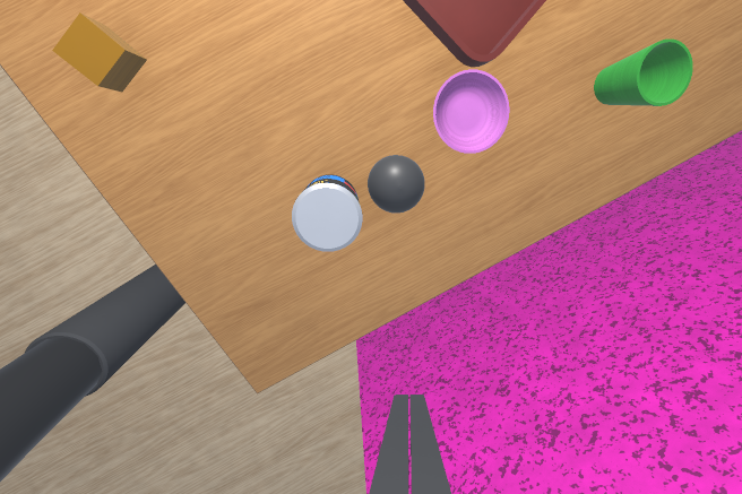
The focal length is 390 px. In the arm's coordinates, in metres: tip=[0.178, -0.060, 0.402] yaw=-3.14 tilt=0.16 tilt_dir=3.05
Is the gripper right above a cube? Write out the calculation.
Cube: pixel (98, 53)
Spot straight below the gripper: (364, 227)
Gap right in the image ≈ -0.246 m
Gap up in the image ≈ 0.185 m
Image right, in the arm's axes = (cos(yaw), sin(yaw)) = (cos(-3.14), sin(-3.14)) = (-1.000, -0.002)
Image up, in the arm's axes = (-sin(yaw), cos(yaw)) = (0.002, -1.000)
Move = gap right × image right + gap up × image up = -0.246 × (-1.000, -0.002) + 0.185 × (0.002, -1.000) = (0.246, -0.185) m
New position = tip + move = (0.178, -0.060) + (0.246, -0.185) = (0.424, -0.245) m
Length of the move = √(0.246² + (-0.185)²) = 0.308 m
Lined up (within 0.02 m)? 0.308 ≥ 0.02, so no
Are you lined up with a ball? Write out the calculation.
Ball: pixel (396, 183)
Spot straight below the gripper: (364, 227)
Gap right in the image ≈ 0.033 m
Gap up in the image ≈ 0.060 m
Image right, in the arm's axes = (cos(yaw), sin(yaw)) = (cos(-3.14), sin(-3.14)) = (-1.000, -0.002)
Image up, in the arm's axes = (-sin(yaw), cos(yaw)) = (0.002, -1.000)
Move = gap right × image right + gap up × image up = 0.033 × (-1.000, -0.002) + 0.060 × (0.002, -1.000) = (-0.033, -0.060) m
New position = tip + move = (0.178, -0.060) + (-0.033, -0.060) = (0.145, -0.120) m
Length of the move = √((-0.033)² + (-0.060)²) = 0.068 m
Lined up (within 0.02 m)? 0.068 ≥ 0.02, so no
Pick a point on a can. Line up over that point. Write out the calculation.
Can: pixel (327, 214)
Spot straight below the gripper: (364, 227)
Gap right in the image ≈ -0.039 m
Gap up in the image ≈ 0.038 m
Image right, in the arm's axes = (cos(yaw), sin(yaw)) = (cos(-3.14), sin(-3.14)) = (-1.000, -0.002)
Image up, in the arm's axes = (-sin(yaw), cos(yaw)) = (0.002, -1.000)
Move = gap right × image right + gap up × image up = -0.039 × (-1.000, -0.002) + 0.038 × (0.002, -1.000) = (0.039, -0.038) m
New position = tip + move = (0.178, -0.060) + (0.039, -0.038) = (0.217, -0.098) m
Length of the move = √(0.039² + (-0.038)²) = 0.054 m
Already lined up (within 0.02 m)? 0.054 ≥ 0.02, so no
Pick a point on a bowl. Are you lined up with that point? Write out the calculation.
Bowl: pixel (471, 111)
Spot straight below the gripper: (364, 227)
Gap right in the image ≈ 0.134 m
Gap up in the image ≈ 0.140 m
Image right, in the arm's axes = (cos(yaw), sin(yaw)) = (cos(-3.14), sin(-3.14)) = (-1.000, -0.002)
Image up, in the arm's axes = (-sin(yaw), cos(yaw)) = (0.002, -1.000)
Move = gap right × image right + gap up × image up = 0.134 × (-1.000, -0.002) + 0.140 × (0.002, -1.000) = (-0.134, -0.140) m
New position = tip + move = (0.178, -0.060) + (-0.134, -0.140) = (0.044, -0.200) m
Length of the move = √((-0.134)² + (-0.140)²) = 0.194 m
Lined up (within 0.02 m)? 0.194 ≥ 0.02, so no
